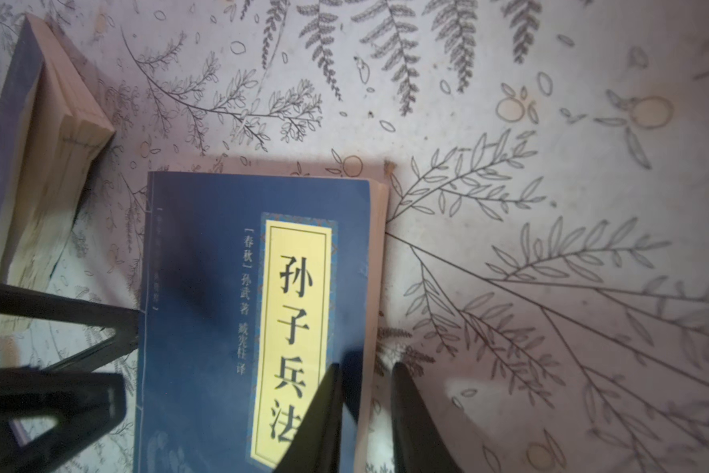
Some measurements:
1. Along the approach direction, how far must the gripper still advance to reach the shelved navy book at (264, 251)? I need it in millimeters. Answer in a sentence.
The gripper's remaining advance to be level with the shelved navy book at (264, 251) is 35 millimeters.
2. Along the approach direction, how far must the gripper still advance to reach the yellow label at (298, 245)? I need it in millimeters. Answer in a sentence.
The gripper's remaining advance to be level with the yellow label at (298, 245) is 29 millimeters.
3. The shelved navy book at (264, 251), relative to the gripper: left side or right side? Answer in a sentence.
To bring the tool in line with the shelved navy book at (264, 251), nudge it left.
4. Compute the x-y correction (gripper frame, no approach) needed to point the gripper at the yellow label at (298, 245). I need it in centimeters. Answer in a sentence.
To line the gripper up with the yellow label at (298, 245) in its own frame, it should move 2.8 centimeters to the left and 3.5 centimeters up.
